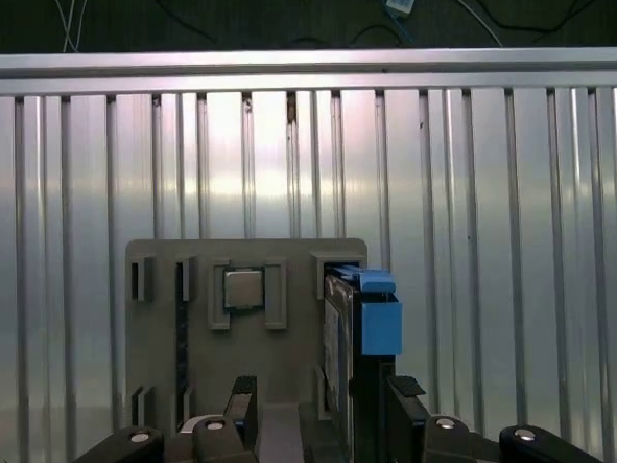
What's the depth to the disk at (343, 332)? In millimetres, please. 230
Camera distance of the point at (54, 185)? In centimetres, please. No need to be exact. 36
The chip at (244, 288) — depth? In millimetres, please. 345
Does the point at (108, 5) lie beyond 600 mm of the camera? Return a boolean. true
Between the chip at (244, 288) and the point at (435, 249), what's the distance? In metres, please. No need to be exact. 0.17
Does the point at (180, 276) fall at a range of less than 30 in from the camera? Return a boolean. true
